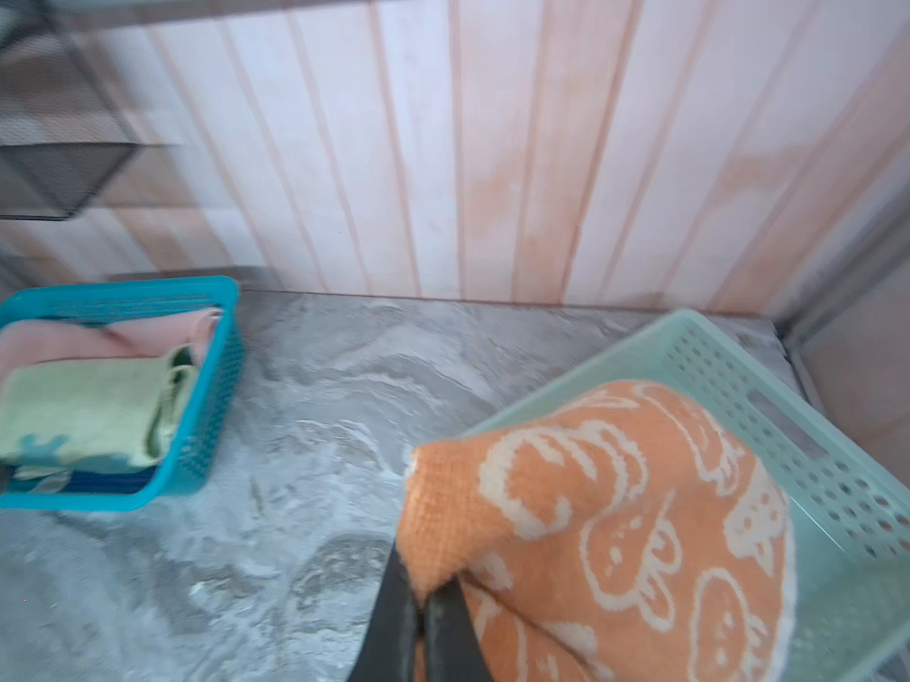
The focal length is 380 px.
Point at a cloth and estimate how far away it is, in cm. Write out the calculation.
Location: (87, 415)
Edges: (86, 359), (97, 472)
Apparent size = √((97 − 86)² + (472 − 359)²) = 114 px
True size ≈ 14.6 cm
Distance = focal length × true size ÷ apparent size = 380 × 14.6 ÷ 114 = 48.7 cm
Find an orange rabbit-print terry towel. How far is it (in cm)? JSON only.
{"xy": [683, 607], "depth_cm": 10.9}
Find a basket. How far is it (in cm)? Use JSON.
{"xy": [91, 304], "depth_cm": 52.0}
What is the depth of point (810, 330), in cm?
46.0
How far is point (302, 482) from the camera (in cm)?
43.8
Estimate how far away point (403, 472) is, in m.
0.429
